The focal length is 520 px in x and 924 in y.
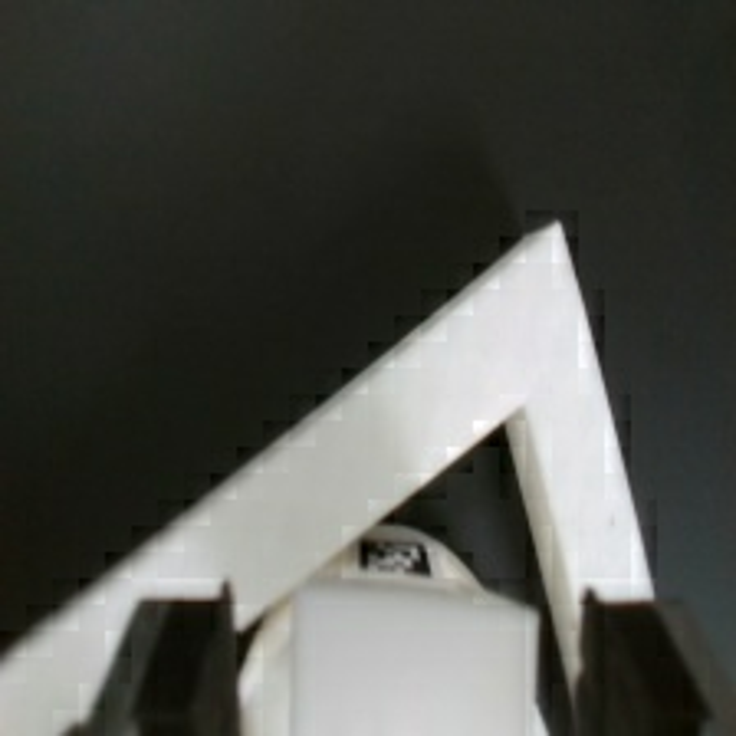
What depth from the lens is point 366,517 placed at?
136 millimetres

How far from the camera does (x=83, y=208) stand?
6.34 inches

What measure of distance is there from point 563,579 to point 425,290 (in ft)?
0.204

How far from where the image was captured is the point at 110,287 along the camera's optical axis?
16.2 cm

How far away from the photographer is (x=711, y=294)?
0.544ft

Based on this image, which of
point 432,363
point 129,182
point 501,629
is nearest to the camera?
point 501,629

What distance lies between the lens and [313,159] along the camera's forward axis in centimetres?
16.2

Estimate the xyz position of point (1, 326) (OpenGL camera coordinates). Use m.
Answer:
(-0.116, 0.006, -0.162)

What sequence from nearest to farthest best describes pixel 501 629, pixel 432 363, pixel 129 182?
pixel 501 629 → pixel 432 363 → pixel 129 182

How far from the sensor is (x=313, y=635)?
0.092 metres

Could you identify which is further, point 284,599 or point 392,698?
point 284,599

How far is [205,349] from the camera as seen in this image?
163 mm

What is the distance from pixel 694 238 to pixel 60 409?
20.2 cm

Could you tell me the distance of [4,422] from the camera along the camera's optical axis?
0.534 feet

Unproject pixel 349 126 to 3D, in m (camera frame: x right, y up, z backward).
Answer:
(-0.007, 0.041, -0.162)

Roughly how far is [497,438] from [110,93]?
5.32 inches

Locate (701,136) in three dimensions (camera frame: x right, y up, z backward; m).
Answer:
(0.103, 0.040, -0.164)

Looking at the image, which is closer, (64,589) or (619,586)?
(619,586)

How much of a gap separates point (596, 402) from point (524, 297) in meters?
0.024

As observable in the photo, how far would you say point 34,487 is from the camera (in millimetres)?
164

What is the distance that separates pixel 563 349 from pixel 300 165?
84 millimetres

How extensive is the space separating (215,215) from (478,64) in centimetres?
8.6

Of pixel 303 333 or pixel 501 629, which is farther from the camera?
pixel 303 333
